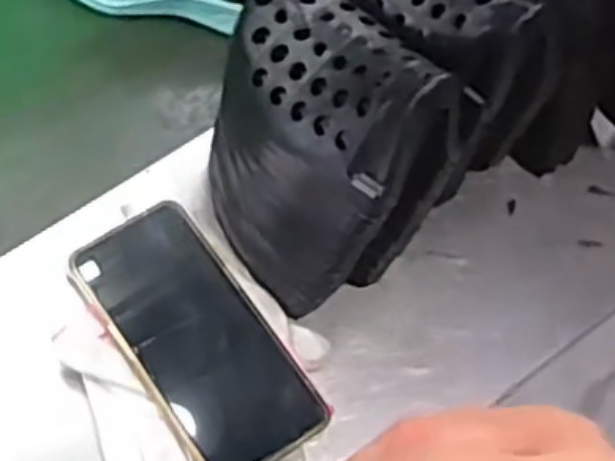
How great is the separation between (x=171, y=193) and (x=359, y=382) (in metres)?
0.158

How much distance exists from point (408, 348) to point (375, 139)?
6.31 inches

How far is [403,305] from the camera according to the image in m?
0.549

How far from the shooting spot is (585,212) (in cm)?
60.2

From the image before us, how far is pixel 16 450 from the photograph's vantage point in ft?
1.550

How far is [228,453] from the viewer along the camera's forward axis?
0.485 m

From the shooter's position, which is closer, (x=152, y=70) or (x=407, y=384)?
(x=407, y=384)

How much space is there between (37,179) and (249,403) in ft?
0.689

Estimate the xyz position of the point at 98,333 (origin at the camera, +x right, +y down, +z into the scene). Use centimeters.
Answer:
(-11.6, 5.7, 49.8)

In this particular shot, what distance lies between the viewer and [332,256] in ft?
1.544

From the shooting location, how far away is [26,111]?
0.593m

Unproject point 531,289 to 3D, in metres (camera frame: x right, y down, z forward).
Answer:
(0.131, 0.036, 0.571)

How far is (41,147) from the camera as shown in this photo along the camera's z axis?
590 millimetres

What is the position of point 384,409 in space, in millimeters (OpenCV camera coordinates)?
(42, 99, 511)

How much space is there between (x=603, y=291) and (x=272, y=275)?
20.3 cm

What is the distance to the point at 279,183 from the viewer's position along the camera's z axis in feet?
1.529

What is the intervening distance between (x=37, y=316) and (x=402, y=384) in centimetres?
21.1

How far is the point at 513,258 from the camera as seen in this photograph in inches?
22.79

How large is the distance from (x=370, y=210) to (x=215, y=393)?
0.459ft
